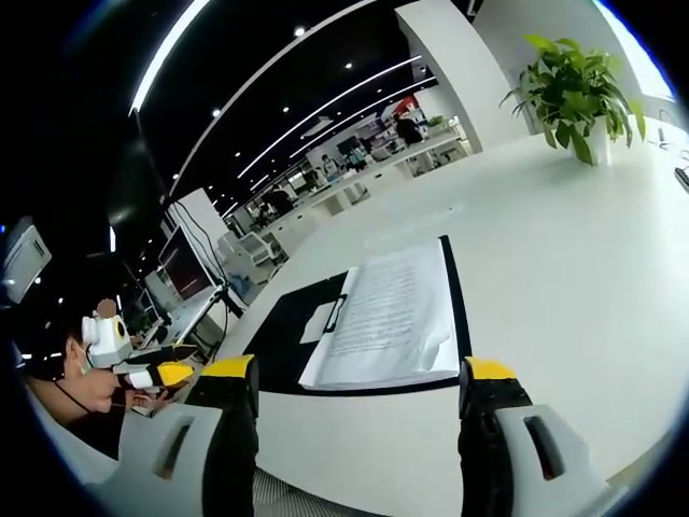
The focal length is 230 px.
What distance separates the surface at (544, 217) from the camera (inches)? Digits only. 11.7
camera to the surface at (340, 201) distance pls
I need it in inches. Digits only. 138.0
How far is the surface at (365, 72) from where the picture was taken (inches)? Digits only. 146.9
How much further from the camera does the surface at (401, 218) appear to be than the surface at (319, 366) (inches)? Digits only. 14.4
Is the surface at (235, 407) more in the foreground than the surface at (452, 102)? Yes or no? Yes.
Based on this photo, what's the distance between the surface at (235, 407) and the surface at (452, 102) (inches)? Digits only. 128.8
